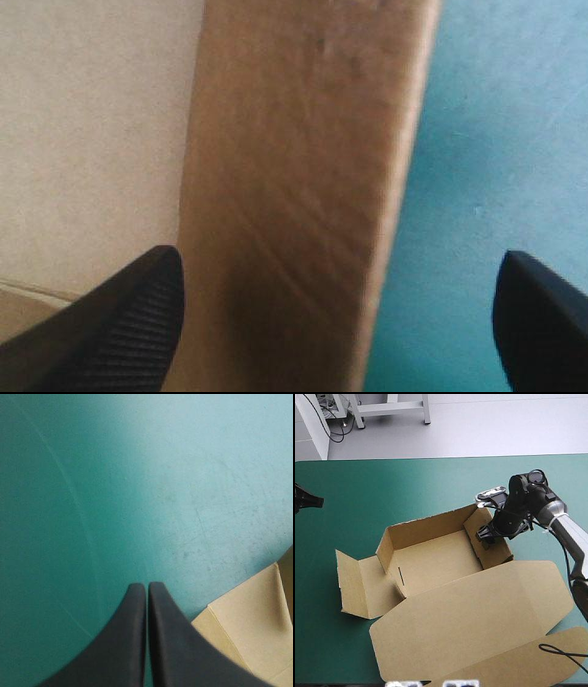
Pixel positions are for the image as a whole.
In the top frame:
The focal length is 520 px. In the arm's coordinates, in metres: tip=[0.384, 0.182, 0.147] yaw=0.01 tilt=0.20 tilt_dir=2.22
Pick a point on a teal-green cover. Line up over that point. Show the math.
Teal-green cover: pixel (544, 79)
Spot straight below the gripper: (359, 199)
Gap right in the picture ≈ 0.060 m
Gap up in the picture ≈ 0.044 m
Picture right, in the arm's axes = (cos(yaw), sin(yaw)) = (cos(0.01), sin(0.01)) = (1.000, 0.010)
Picture up, in the arm's axes = (-sin(yaw), cos(yaw)) = (-0.010, 1.000)
Move = gap right × picture right + gap up × picture up = 0.060 × (1.000, 0.010) + 0.044 × (-0.010, 1.000) = (0.060, 0.045) m
Target = tip + move = (0.384, 0.182) + (0.060, 0.045) = (0.444, 0.227) m
Length of the move = √(0.060² + 0.045²) = 0.075 m
Lined up before moving (within 0.02 m)? 0.075 ≥ 0.02, so no
